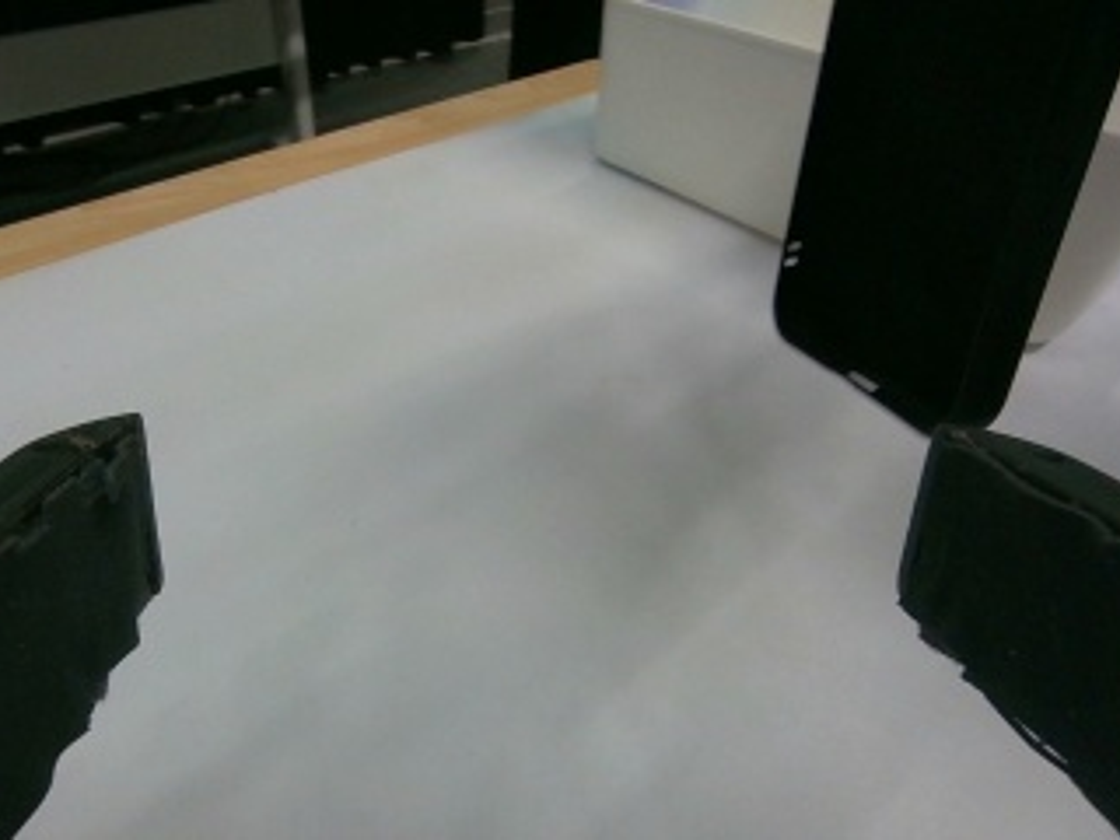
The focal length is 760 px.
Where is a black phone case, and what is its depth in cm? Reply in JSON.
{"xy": [967, 85], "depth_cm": 15.3}
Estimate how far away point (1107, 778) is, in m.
0.067
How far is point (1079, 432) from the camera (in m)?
0.291
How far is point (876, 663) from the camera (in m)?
0.216
